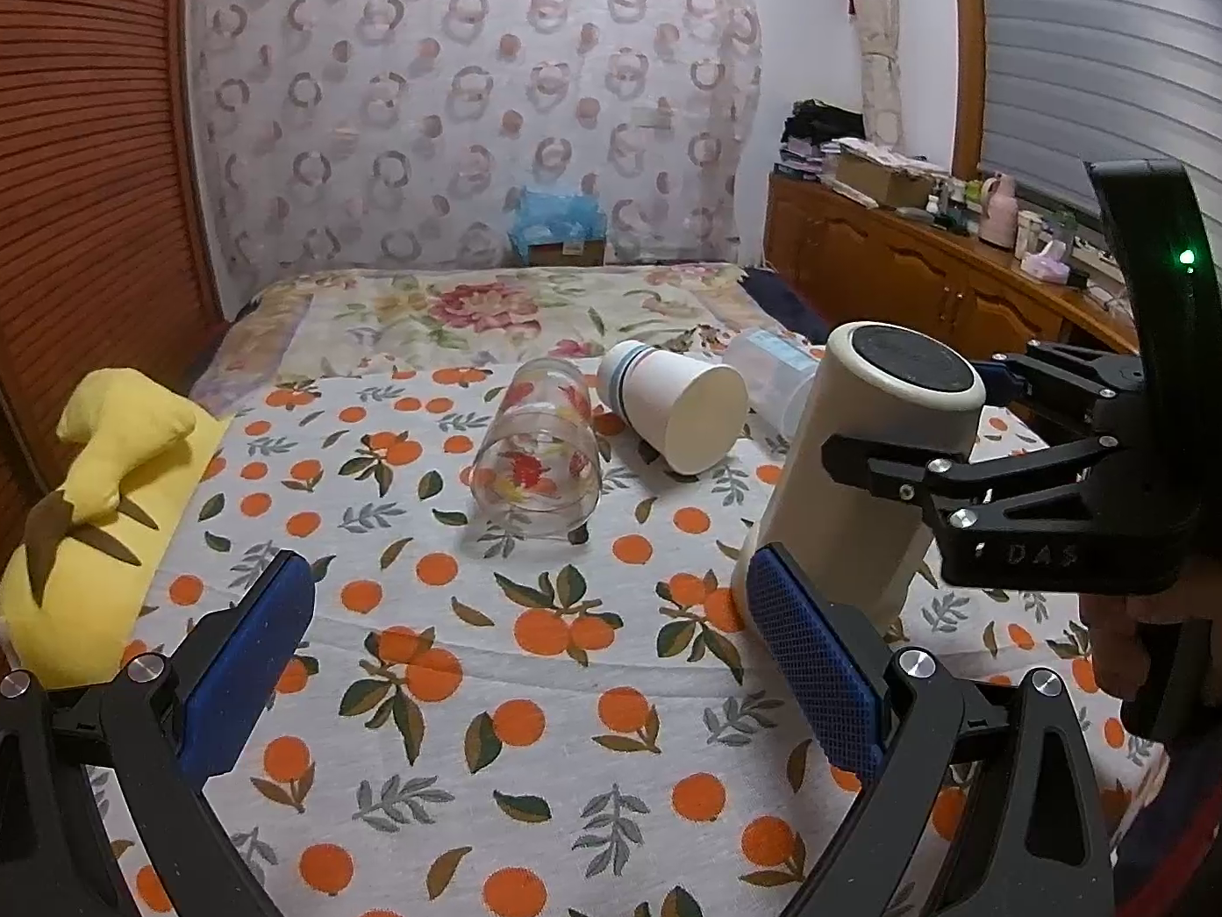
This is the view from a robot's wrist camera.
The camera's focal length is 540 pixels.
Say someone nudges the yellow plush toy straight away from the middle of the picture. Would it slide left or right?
left

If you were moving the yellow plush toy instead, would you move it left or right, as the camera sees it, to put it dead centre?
right

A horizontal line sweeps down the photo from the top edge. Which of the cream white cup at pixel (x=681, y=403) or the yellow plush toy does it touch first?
the cream white cup

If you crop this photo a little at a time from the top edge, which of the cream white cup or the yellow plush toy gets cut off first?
the cream white cup

